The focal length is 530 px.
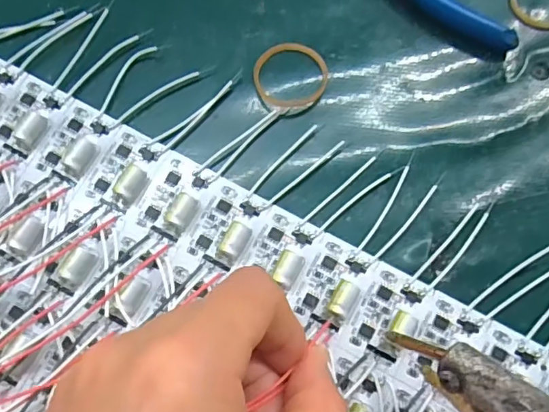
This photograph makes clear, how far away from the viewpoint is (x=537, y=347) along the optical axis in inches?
7.47

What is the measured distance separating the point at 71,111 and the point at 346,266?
0.12m

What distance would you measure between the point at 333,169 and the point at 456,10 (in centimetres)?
8.4

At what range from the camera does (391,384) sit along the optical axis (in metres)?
0.19

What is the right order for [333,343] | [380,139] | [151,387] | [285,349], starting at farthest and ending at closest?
[380,139]
[333,343]
[285,349]
[151,387]

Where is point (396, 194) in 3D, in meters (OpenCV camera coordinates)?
(0.047, -0.005, 0.204)

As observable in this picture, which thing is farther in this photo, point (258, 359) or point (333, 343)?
point (333, 343)

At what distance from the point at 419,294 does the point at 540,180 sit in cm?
6.8

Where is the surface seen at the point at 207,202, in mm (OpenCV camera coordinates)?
(-26, -1, 203)

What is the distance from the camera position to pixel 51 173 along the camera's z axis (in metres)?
0.20

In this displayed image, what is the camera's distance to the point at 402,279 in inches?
7.71

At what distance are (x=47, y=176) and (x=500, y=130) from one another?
180 mm

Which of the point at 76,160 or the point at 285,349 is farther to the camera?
the point at 76,160

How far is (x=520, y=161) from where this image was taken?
0.21 meters

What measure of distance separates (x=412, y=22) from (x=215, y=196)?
4.44 inches

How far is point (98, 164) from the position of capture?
20.5 cm

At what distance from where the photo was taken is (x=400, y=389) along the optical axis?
0.610 ft

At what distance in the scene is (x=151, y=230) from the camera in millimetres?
201

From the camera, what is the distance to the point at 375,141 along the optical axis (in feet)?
0.69

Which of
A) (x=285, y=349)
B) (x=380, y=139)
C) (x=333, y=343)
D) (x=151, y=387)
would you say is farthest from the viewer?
(x=380, y=139)

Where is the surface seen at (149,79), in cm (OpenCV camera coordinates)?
(-5.1, -5.2, 21.7)

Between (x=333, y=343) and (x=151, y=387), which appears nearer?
(x=151, y=387)

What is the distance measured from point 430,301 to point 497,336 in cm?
2.6
